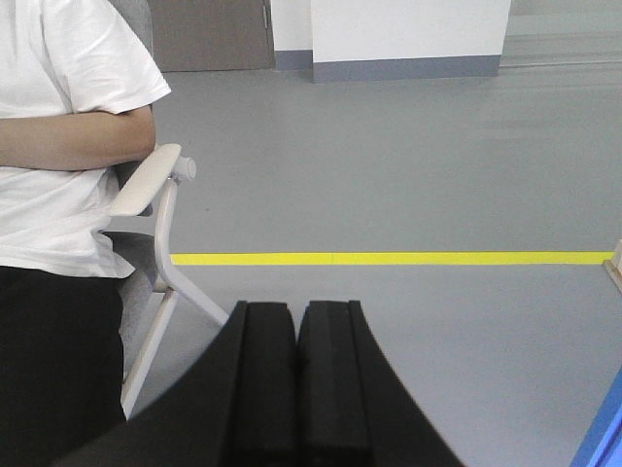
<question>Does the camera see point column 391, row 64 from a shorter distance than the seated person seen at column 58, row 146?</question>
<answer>Nope.</answer>
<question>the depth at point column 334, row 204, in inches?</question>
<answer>Looks like 69.0 inches.</answer>
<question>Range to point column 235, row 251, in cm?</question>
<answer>Estimated at 157.7 centimetres.</answer>
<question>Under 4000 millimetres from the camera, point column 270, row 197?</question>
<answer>Yep.</answer>
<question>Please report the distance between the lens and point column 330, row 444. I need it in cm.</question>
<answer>Somewhere near 8.0 centimetres.</answer>
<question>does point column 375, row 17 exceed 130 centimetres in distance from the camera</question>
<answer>Yep.</answer>
